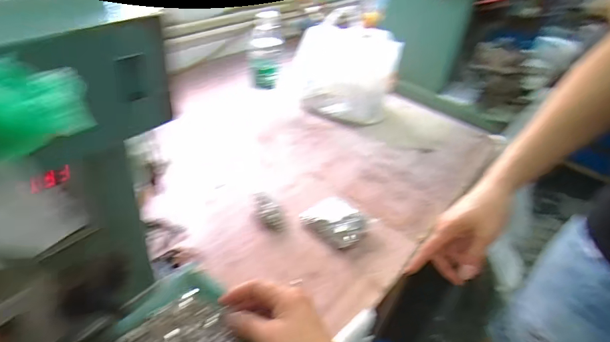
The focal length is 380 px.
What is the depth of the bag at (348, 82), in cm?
91.1
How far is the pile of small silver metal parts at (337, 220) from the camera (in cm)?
64.3
